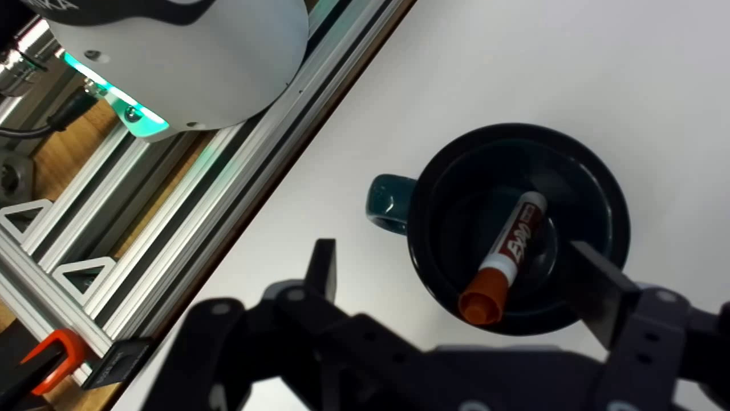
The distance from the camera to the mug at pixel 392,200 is 23 cm.
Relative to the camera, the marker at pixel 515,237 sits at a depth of 21 cm.
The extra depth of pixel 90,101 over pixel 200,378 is 21 cm.
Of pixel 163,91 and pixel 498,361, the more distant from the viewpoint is pixel 163,91.
